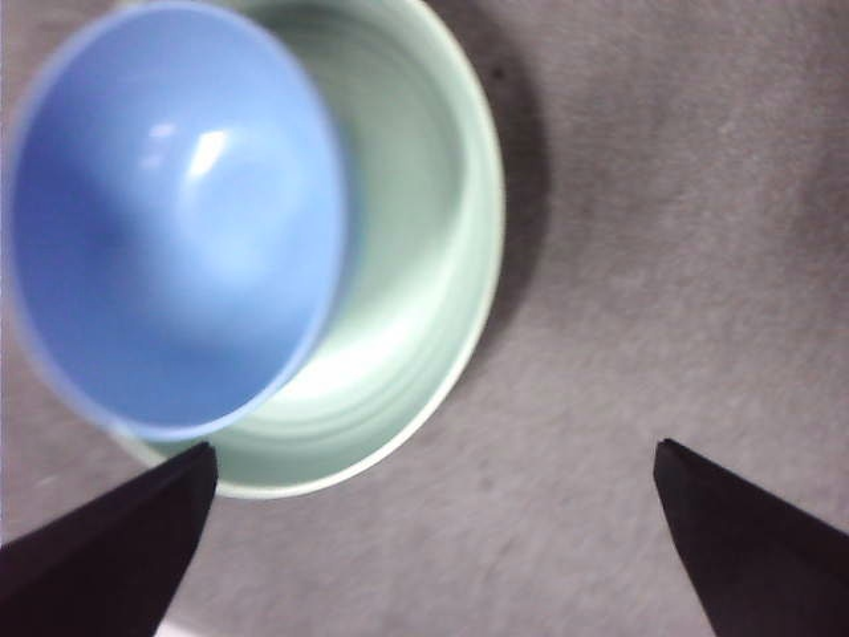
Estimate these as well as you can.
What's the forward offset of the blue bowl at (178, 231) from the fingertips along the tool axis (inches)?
Roughly 5.7in

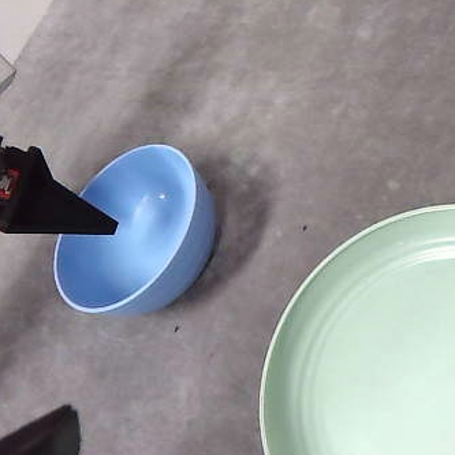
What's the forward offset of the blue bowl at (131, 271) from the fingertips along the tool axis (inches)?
Roughly 13.8in

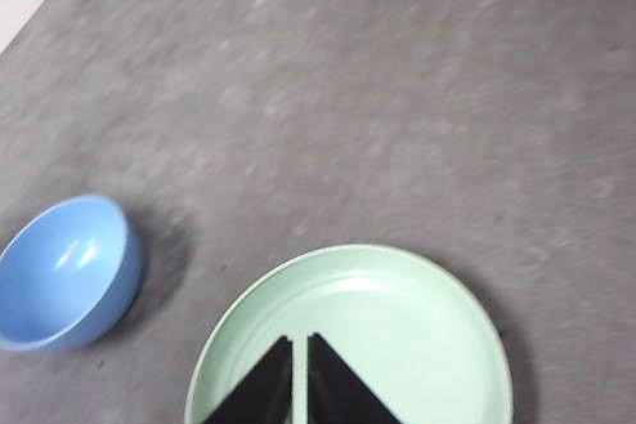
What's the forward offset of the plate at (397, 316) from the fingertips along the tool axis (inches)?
Roughly 8.9in

